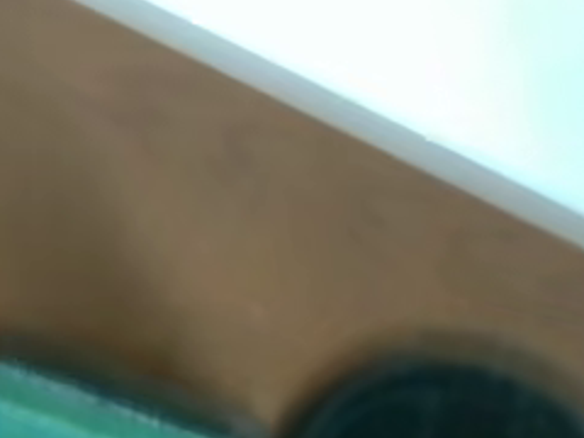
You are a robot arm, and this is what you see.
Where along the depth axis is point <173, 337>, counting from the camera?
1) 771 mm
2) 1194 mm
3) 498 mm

3)

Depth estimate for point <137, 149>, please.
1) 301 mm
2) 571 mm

2)

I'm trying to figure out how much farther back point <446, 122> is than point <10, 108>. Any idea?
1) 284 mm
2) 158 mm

2)

